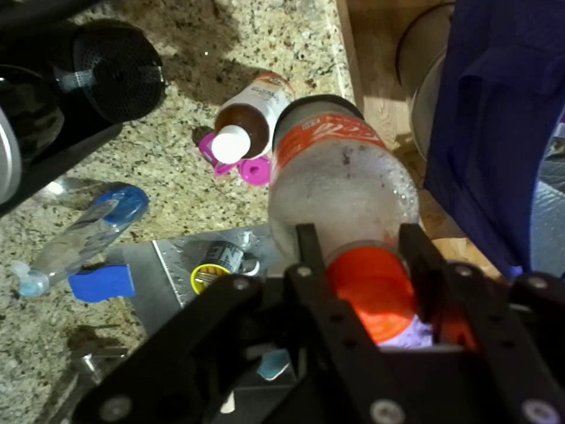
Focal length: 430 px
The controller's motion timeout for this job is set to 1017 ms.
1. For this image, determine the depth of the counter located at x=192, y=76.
~58.9 centimetres
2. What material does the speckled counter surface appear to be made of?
Granite or similar stone
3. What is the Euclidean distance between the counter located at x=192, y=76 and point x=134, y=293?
~41.0 centimetres
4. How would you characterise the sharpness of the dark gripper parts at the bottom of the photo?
Somewhat blurred
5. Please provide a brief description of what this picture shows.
A dark gripper is positioned at a bottle with a red cap above a speckled counter, which also holds a brown bottle with a white cap, a clear bottle and other small items.
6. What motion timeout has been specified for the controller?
The motion timeout is set to 1017 ms.
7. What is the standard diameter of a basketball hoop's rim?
A standard basketball rim has an inside diameter of 18 inches, or about 46 centimetres.
